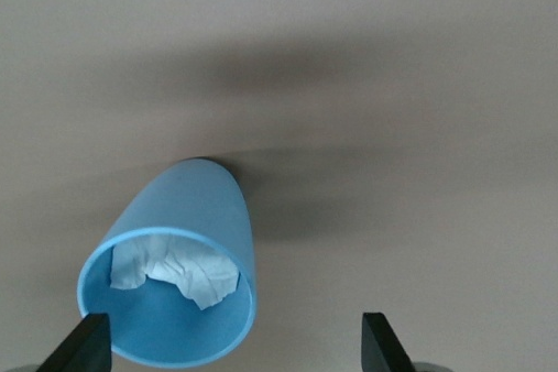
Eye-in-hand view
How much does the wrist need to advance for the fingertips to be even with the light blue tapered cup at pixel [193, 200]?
About 0.042 m.
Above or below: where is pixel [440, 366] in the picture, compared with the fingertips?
Below.
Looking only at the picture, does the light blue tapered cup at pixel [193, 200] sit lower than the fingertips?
No.
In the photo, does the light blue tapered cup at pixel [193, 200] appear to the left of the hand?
Yes.
